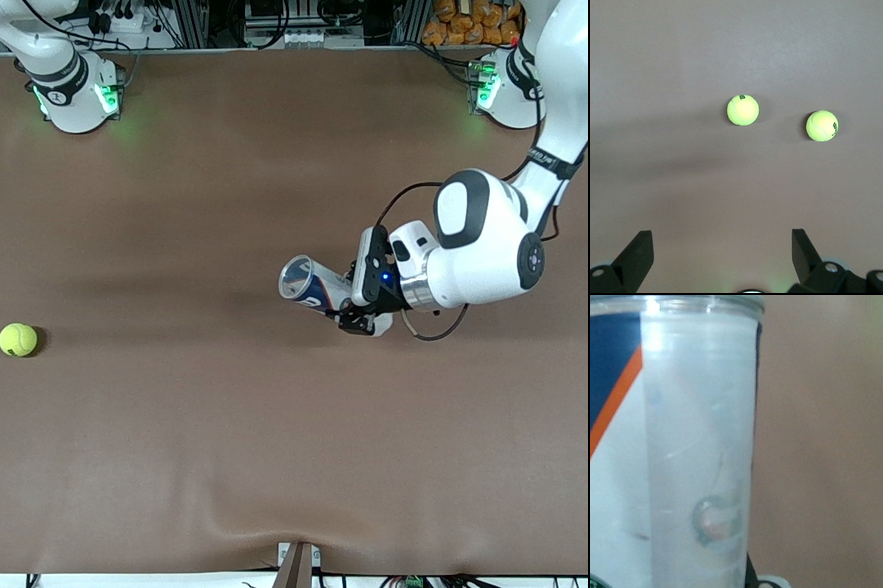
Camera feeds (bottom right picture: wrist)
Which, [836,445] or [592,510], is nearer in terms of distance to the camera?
[592,510]

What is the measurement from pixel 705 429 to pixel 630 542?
37 mm

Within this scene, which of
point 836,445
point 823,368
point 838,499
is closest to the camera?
point 838,499

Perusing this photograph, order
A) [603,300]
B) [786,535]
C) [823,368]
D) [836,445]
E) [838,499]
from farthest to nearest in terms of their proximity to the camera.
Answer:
[823,368]
[836,445]
[838,499]
[786,535]
[603,300]

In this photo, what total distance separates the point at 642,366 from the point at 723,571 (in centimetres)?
6.4

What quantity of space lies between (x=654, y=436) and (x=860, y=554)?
310 millimetres

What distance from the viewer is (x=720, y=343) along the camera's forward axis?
91 millimetres

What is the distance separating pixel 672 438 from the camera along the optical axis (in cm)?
9.1

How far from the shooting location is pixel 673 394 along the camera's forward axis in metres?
0.088

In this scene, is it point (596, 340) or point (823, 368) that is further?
point (823, 368)

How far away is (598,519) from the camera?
9.5 cm

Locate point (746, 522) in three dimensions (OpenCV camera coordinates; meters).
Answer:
(0.003, 0.026, 0.114)

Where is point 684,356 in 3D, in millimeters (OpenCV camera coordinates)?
(-13, -21, 87)

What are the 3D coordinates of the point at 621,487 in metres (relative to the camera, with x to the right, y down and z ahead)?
(-0.031, 0.013, 0.092)

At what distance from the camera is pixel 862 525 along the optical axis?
36.3cm

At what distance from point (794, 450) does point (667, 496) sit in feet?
1.065

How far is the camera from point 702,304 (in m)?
0.087

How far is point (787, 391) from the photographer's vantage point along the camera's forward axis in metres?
0.458

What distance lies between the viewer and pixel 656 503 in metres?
0.093

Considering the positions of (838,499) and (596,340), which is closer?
(596,340)

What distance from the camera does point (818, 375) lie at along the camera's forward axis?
0.477 m

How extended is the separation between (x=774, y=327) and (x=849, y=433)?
0.201m

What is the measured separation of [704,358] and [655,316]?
0.052ft
